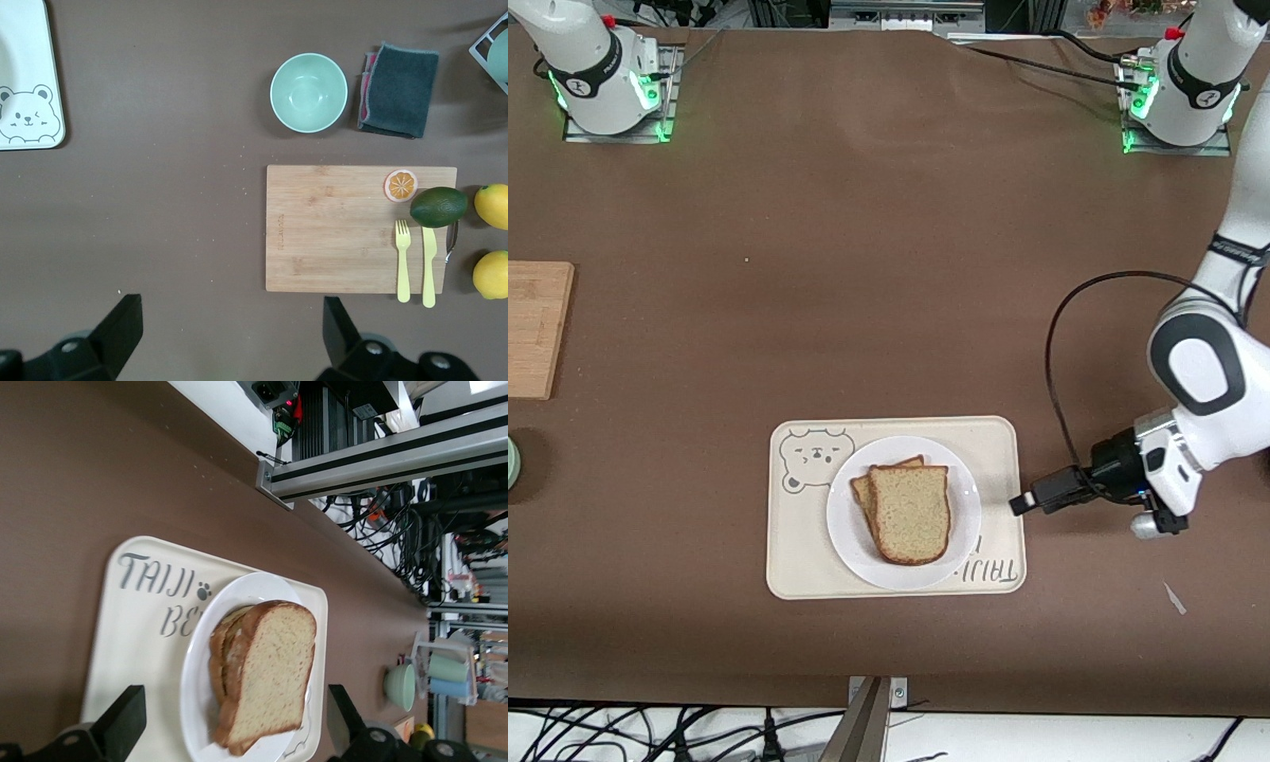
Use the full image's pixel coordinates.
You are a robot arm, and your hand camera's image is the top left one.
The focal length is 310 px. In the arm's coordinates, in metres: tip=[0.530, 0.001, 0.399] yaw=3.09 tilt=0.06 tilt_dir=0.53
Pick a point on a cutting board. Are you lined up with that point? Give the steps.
Cutting board: at (356, 231)
Where the gripper would land: (259, 191)
Gap right in the picture: about 0.175 m
Gap up in the picture: about -0.071 m
Picture right, in the arm's axes = (cos(yaw), sin(yaw)) = (cos(3.09), sin(3.09)) = (-0.999, 0.052)
Picture up, in the arm's axes = (-sin(yaw), cos(yaw)) = (-0.052, -0.999)
Move = gap right * picture right + gap up * picture up = 0.175 * (-0.999, 0.052) + (-0.071) * (-0.052, -0.999) = (-0.171, 0.080) m
New position = tip + move = (0.530, 0.001) + (-0.171, 0.080) = (0.359, 0.081) m
Length of the move = sqrt((-0.171)^2 + 0.080^2) = 0.189 m
Lined up (within 0.02 m)? 0.189 >= 0.02, so no
